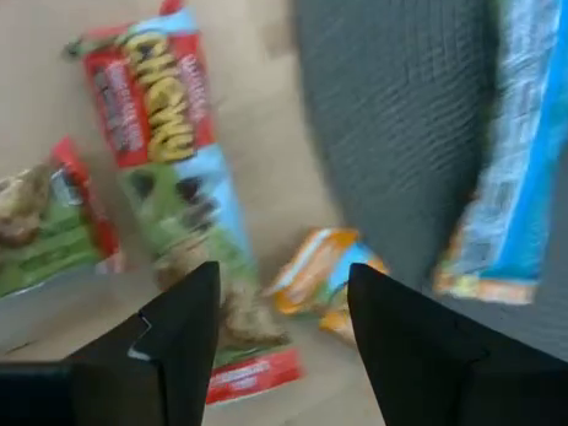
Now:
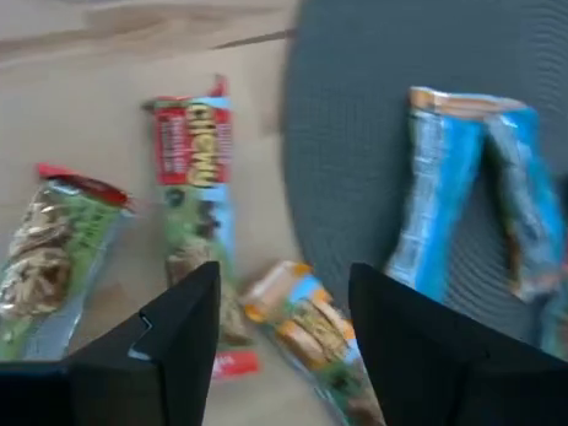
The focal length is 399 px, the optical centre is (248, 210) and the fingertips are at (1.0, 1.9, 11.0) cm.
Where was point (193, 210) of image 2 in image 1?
[172, 195]
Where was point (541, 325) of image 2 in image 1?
out of view
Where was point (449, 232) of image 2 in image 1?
[555, 156]
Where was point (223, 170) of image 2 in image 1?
[206, 125]
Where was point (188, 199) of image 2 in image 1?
[160, 182]
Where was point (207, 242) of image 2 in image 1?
[201, 234]
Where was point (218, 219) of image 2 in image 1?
[213, 196]
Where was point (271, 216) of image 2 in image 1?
[294, 173]
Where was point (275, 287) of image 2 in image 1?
[312, 266]
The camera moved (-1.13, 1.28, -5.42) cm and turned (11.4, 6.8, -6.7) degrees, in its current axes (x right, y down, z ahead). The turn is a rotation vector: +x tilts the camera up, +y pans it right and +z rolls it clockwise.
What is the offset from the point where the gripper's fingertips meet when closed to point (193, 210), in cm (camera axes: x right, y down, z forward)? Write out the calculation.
Same point in image 1: (172, 195)
Lens distortion: small
Without the rotation = (172, 195) rotated by (-11.4, -6.8, 6.7) degrees = (118, 264)
Shift in x = 118 - 193 = -75 px
Pixels from centre = 118 - 248 = -130 px
Depth = (focal length * move right - pixels from centre * move ahead) / shift = (399 * (-1.13) - (-130) * (-5.42)) / (-75) = (-450.87 - 704.6) / (-75) = -1155.47 / (-75) = 15.4 cm
Right of the camera = (x - centre x) * depth / focal length = (193 - 248) * 15.4 / 399 = -2.1 cm
Down from the camera = (y - centre y) * depth / focal length = (210 - 210) * 15.4 / 399 = 0.0 cm
From the fingertips = (right, down, depth) - fingertips = (-2.1, 0.0, 15.4) - (1.0, 1.9, 11.0) = (-3.1, -1.9, 4.4) cm
Between the fingers? no
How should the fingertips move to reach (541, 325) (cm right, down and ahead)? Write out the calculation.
Same point in image 1: out of view, so can't triangulate
Estimated depth ~ 26.7 cm
Right of the camera ~ 19.9 cm
Down from the camera ~ 7.9 cm
From the fingertips = (right, down, depth) - fingertips = (19.9, 7.9, 26.7) - (1.0, 1.9, 11.0) = (18.9, 6.0, 15.7) cm
Between the fingers? no
